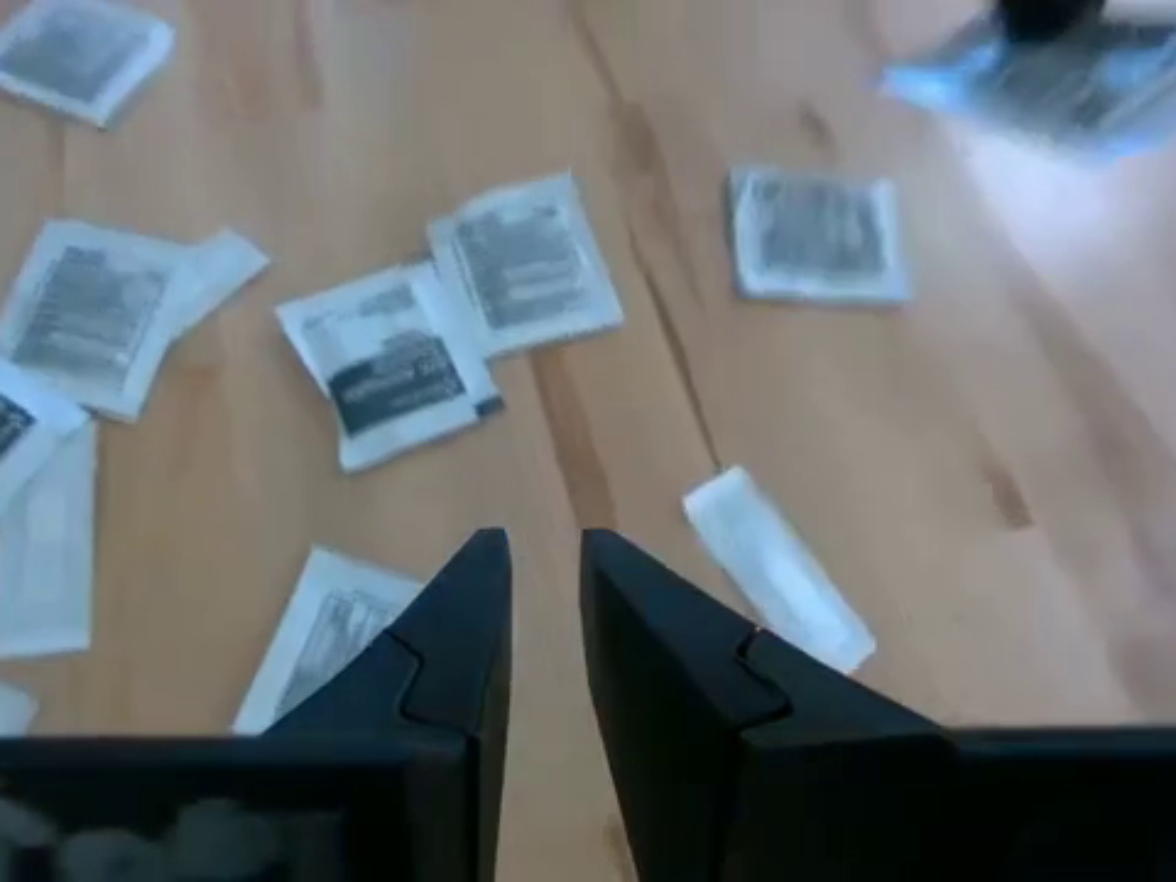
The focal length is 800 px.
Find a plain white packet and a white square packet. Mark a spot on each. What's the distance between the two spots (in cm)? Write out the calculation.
Plain white packet: pixel (760, 552), depth ~ 21.8 cm
White square packet: pixel (79, 50), depth ~ 27.7 cm
Gap in the image plane ~ 27.4 cm
Depth gap = 27.7 - 21.8 = 5.9 cm
Distance = sqrt(gap in the image plane**2 + depth gap**2) = sqrt(27.4**2 + 5.9**2) = 28.0 cm
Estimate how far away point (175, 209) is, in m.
0.252
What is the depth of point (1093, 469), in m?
0.236
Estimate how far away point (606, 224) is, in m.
0.262
